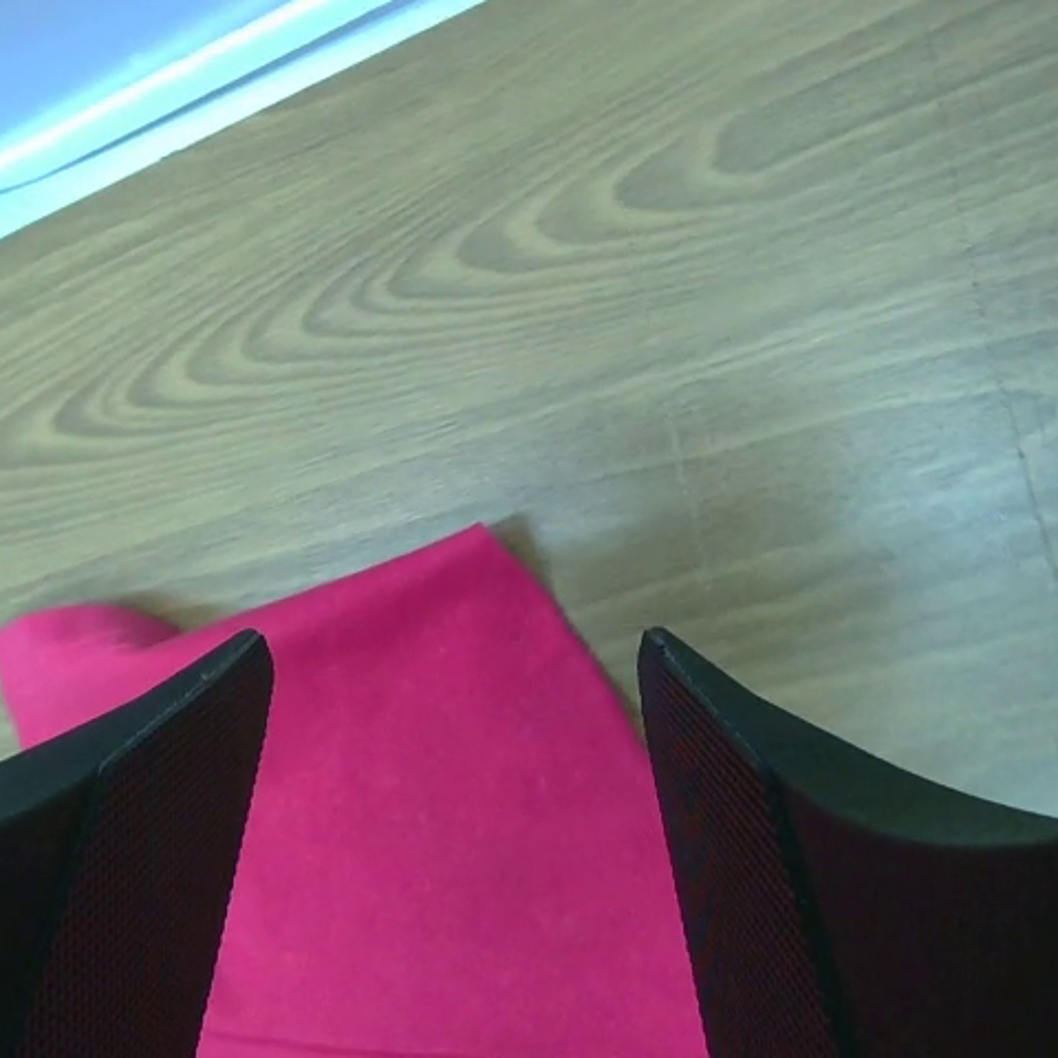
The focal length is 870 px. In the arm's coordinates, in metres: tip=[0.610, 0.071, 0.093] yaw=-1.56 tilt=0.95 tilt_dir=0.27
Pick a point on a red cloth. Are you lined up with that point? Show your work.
Red cloth: at (457, 891)
Spot straight below the gripper: (554, 621)
Offset right in the image ≈ -0.028 m
Offset up in the image ≈ -0.070 m
Image right, in the arm's axes = (cos(yaw), sin(yaw)) = (cos(-1.56), sin(-1.56)) = (0.011, -1.000)
Image up, in the arm's axes = (-sin(yaw), cos(yaw)) = (1.000, 0.011)
Move = offset right · image right + offset up · image up = -0.028 · (0.011, -1.000) + (-0.070) · (1.000, 0.011) = (-0.070, 0.027) m
Target = tip + move = (0.610, 0.071) + (-0.070, 0.027) = (0.540, 0.098) m
Distance to move = √((-0.070)² + 0.027²) = 0.075 m
Lined up (within 0.02 m)? 0.075 ≥ 0.02, so no
